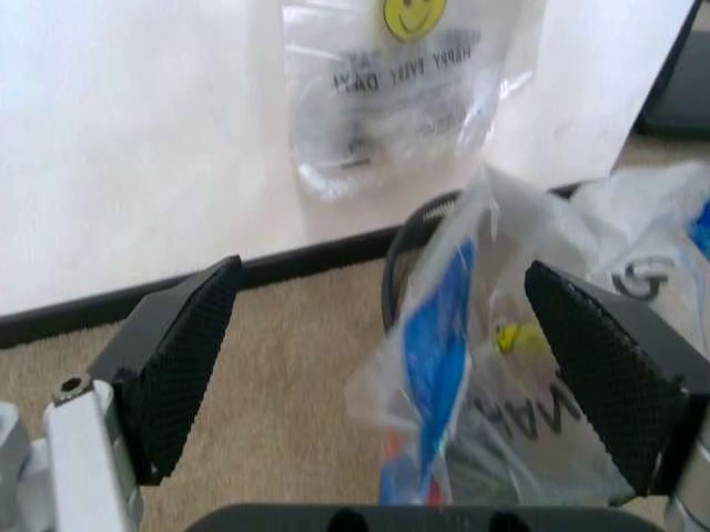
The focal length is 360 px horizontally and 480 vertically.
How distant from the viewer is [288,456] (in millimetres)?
498

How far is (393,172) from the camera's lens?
0.481 metres

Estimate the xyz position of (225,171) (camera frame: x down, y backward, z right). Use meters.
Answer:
(-0.103, -0.513, -0.183)

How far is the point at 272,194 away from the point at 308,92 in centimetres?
18.0

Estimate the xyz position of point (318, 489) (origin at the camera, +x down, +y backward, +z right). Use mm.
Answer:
(222, -477, -47)

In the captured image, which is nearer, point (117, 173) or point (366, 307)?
point (117, 173)

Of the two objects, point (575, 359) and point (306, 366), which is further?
point (306, 366)

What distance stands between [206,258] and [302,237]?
6.21 inches

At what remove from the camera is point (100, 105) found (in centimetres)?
42.3

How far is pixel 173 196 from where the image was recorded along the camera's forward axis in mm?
512

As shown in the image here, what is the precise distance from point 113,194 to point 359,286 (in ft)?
1.293

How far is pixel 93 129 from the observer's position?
0.435m

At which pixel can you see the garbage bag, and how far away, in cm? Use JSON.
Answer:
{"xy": [444, 355], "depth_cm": 23.5}

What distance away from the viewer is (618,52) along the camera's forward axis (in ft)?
1.941

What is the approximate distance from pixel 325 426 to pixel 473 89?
421 millimetres

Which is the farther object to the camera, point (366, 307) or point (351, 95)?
point (366, 307)

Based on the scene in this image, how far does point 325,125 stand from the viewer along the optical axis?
0.425 meters

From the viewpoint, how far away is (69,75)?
39.8cm
